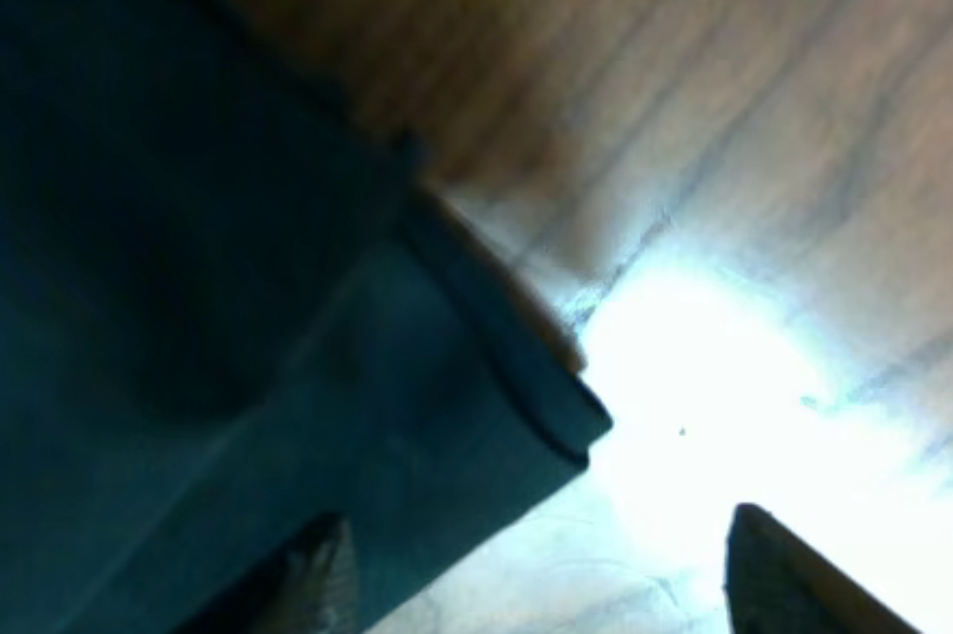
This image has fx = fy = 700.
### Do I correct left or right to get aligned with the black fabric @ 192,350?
left

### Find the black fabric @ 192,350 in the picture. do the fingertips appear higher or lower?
lower

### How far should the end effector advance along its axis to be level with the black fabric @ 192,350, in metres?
0.031

